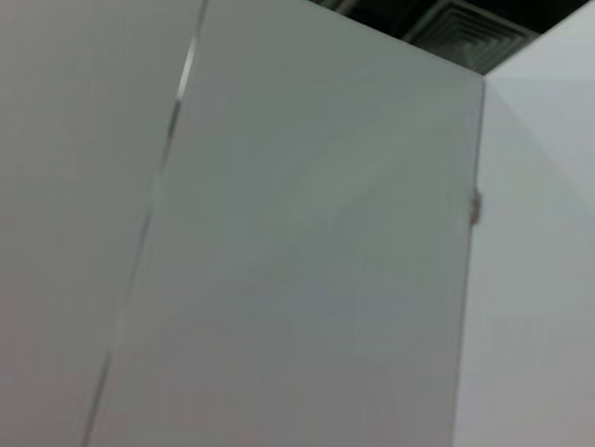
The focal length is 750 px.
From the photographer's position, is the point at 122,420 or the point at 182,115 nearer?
the point at 122,420

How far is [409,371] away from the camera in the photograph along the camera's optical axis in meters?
0.88

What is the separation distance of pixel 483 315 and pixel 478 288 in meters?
0.04

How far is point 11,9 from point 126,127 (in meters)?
0.17

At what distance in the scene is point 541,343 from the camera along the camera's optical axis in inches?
31.03

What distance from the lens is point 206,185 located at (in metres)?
0.84

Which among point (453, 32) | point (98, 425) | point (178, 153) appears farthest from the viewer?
point (453, 32)

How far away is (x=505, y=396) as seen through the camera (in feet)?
2.68

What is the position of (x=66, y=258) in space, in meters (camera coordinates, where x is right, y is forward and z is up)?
(-0.227, 0.755, -0.034)

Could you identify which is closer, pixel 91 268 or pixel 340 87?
pixel 91 268

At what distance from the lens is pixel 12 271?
2.400 ft

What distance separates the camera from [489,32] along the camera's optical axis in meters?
3.42

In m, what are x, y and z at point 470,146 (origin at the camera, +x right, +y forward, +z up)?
(0.238, 1.012, 0.106)

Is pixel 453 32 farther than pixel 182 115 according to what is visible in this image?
Yes

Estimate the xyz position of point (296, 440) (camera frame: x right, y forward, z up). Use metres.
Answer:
(0.000, 0.804, -0.229)

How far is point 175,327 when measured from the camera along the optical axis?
781mm

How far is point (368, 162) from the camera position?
93.4 centimetres

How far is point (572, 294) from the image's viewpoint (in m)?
0.77

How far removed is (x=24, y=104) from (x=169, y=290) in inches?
9.45

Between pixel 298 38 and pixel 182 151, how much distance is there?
22.8 centimetres

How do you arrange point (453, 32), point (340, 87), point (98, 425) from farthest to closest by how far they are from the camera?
1. point (453, 32)
2. point (340, 87)
3. point (98, 425)

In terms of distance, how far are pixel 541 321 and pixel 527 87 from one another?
326 mm

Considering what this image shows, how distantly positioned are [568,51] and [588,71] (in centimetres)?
5.8
